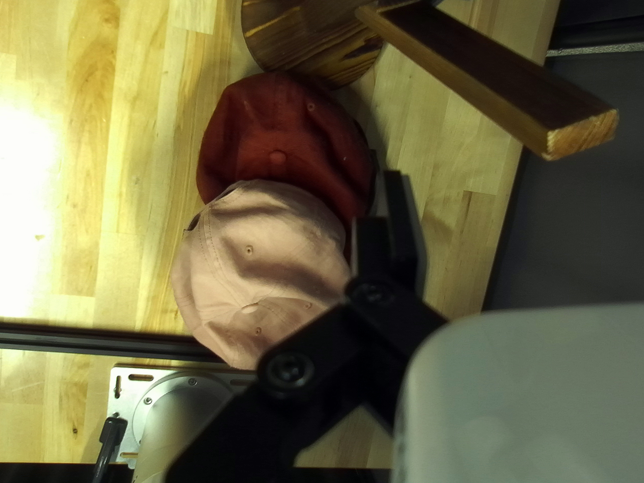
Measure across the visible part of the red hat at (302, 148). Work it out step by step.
True size ≈ 16.8 cm
Endpoints: (205, 130), (372, 162)
Size in the image = √((372 - 205)² + (162 - 130)²) = 170 px
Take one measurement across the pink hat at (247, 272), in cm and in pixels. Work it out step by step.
True size ≈ 18.0 cm
Endpoints: (184, 321), (329, 210)
Size in the image = √((329 - 184)² + (321 - 210)²) = 183 px
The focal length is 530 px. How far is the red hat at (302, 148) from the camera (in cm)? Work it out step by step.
Distance from the camera = focal length · true size / size in the image = 530 · 16.8 / 170 = 52.4 cm
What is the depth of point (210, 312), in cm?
47.4
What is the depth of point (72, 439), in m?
0.642
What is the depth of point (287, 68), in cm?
55.7
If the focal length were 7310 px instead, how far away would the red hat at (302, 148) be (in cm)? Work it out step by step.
Distance from the camera = focal length · true size / size in the image = 7310 · 16.8 / 170 = 722.4 cm
